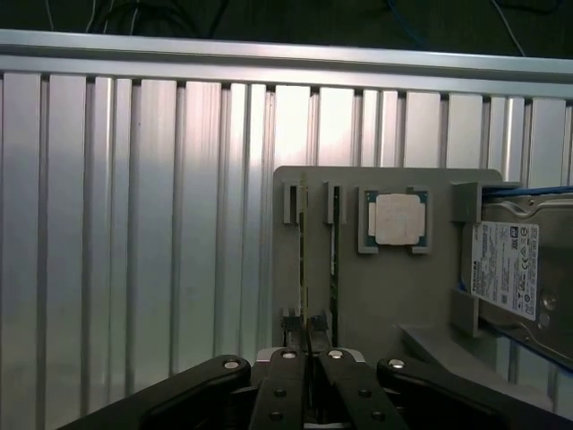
Of the spot at column 526, row 210 and the spot at column 130, row 85, which is a longer way from the camera? Answer: spot at column 130, row 85
